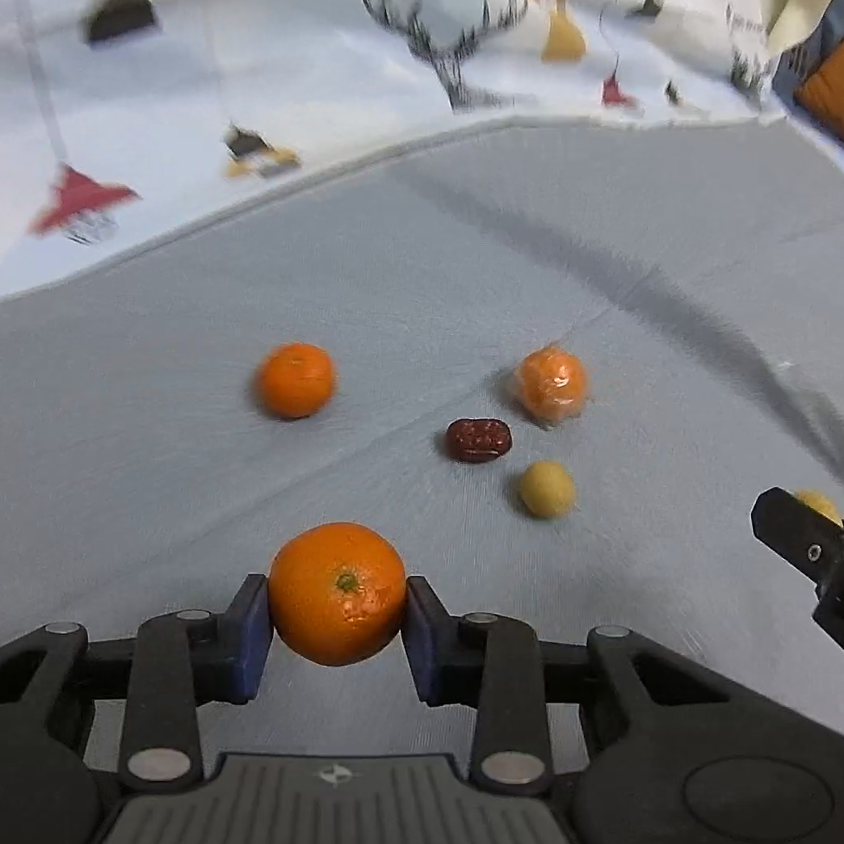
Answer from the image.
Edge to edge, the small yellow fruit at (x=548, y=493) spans 2.6 centimeters.
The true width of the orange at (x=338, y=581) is 3.0 centimeters.
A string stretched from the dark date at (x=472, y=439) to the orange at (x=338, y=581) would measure 17.4 centimeters.
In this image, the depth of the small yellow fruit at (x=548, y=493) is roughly 26.6 centimeters.
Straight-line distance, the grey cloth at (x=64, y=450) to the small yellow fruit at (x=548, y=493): 23.5 centimeters.
